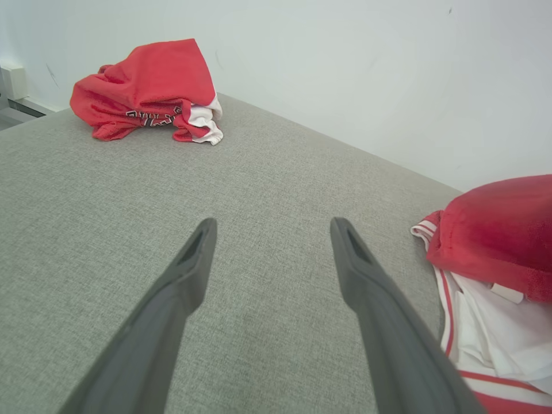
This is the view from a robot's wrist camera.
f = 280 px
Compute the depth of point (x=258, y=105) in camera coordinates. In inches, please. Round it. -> 25 inches
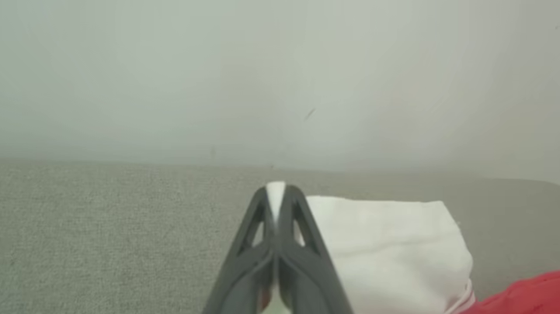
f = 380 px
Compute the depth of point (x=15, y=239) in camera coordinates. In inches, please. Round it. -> 9 inches
